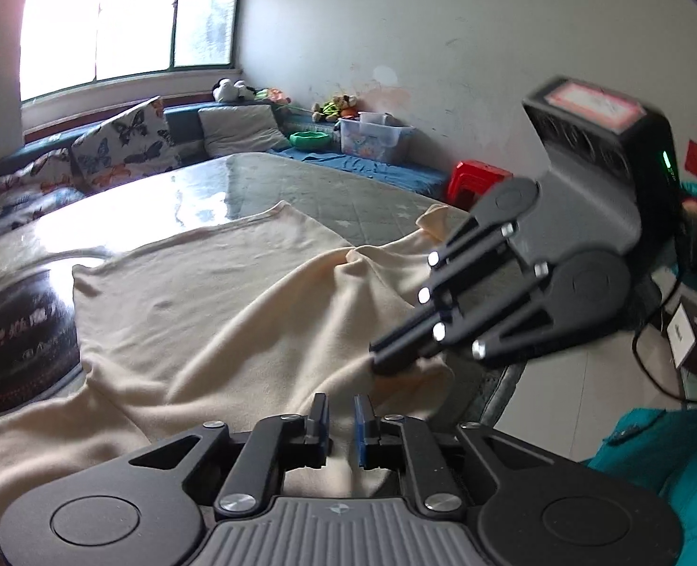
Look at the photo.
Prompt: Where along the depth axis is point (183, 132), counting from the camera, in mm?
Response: The camera is 1995mm from point (183, 132).

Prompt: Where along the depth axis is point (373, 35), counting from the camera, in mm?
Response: The camera is 2062mm from point (373, 35).

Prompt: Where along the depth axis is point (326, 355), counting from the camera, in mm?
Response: The camera is 214mm from point (326, 355).

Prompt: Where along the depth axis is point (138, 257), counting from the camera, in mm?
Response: The camera is 341mm from point (138, 257).

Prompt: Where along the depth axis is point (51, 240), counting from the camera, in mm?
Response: The camera is 371mm from point (51, 240).

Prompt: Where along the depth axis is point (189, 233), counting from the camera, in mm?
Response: The camera is 376mm from point (189, 233).

